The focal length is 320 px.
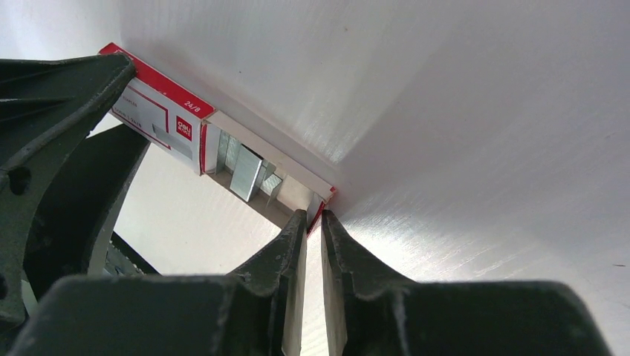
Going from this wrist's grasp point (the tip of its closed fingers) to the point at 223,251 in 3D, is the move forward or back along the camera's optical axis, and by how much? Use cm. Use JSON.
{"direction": "forward", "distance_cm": 8.4}

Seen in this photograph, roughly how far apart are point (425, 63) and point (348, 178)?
5.5 centimetres

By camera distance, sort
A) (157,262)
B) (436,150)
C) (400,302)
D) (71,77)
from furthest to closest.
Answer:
(157,262) → (71,77) → (436,150) → (400,302)

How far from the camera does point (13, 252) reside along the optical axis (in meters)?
0.096

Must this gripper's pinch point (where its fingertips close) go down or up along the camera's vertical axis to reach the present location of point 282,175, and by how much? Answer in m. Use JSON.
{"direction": "up", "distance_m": 0.018}

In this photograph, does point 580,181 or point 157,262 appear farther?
point 157,262

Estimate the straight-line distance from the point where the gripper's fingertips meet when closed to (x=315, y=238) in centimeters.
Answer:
2.3

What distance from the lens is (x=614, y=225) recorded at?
8.9cm

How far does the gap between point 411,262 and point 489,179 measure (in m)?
0.054

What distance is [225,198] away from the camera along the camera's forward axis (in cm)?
19.1

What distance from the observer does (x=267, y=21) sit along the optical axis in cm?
11.2

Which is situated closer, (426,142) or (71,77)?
(426,142)

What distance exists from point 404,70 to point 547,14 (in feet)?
0.118

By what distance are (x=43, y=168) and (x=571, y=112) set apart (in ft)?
0.539

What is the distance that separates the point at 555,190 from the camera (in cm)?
9.2

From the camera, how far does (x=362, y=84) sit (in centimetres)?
10.6

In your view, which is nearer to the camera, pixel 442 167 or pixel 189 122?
pixel 442 167

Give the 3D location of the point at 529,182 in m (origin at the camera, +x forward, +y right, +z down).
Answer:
(0.095, 0.063, 0.001)

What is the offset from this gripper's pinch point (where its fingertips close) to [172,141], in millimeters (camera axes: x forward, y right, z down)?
(11, -71, -36)

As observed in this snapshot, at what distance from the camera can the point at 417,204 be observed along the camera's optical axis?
120 mm

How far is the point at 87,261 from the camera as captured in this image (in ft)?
0.459

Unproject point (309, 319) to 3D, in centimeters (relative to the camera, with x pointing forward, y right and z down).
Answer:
(21.8, -0.6, 9.7)

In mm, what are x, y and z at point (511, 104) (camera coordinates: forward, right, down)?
(86, 53, -20)

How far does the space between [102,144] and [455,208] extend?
173mm

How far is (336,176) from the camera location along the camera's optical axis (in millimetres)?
134

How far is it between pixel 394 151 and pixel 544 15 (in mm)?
55

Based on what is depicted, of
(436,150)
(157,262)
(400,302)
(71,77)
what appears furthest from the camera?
(157,262)
